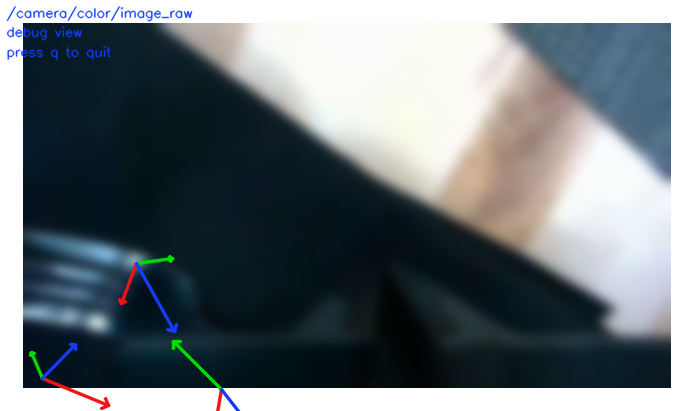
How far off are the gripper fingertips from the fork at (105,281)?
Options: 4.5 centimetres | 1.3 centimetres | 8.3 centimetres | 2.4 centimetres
8.3 centimetres
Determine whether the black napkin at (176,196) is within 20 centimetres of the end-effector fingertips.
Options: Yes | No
Yes
